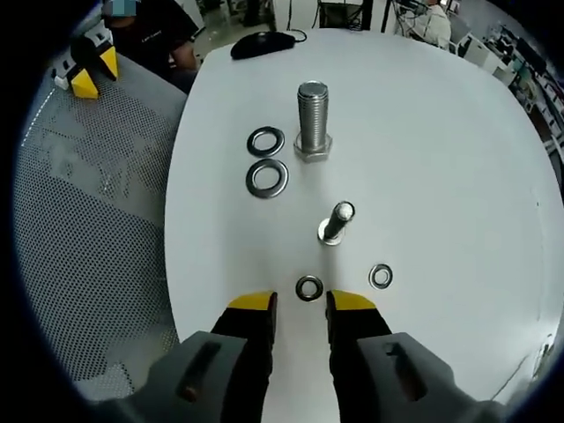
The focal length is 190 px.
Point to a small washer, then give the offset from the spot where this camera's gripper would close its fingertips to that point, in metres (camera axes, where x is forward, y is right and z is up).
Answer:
[309,288], offset (-0.002, 0.001, 0.000)

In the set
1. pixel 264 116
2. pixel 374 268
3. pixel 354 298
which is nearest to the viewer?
pixel 354 298

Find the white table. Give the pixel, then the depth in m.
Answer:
(423,142), 0.151 m

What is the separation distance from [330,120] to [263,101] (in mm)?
79

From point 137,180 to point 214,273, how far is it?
0.478ft

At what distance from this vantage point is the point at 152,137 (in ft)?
0.58

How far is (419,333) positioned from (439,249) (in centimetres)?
7.5

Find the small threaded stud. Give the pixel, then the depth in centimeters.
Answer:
(336, 221), 8.5 centimeters

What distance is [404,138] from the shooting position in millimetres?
153

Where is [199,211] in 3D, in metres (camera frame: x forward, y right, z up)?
(0.152, -0.083, -0.001)

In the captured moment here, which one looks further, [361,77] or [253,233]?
[361,77]

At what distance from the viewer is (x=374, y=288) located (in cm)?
12.0

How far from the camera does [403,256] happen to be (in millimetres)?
124

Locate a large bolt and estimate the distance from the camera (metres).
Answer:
[312, 121], 0.111 metres

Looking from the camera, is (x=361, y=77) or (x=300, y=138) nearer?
(x=300, y=138)

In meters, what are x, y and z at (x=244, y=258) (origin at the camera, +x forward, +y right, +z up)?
(0.136, -0.037, -0.036)

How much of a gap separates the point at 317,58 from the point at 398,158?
19.8cm

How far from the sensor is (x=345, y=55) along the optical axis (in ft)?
0.68

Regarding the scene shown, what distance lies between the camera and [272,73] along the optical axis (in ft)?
0.66

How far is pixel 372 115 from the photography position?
16.4cm

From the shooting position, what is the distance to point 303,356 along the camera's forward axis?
0.11 m
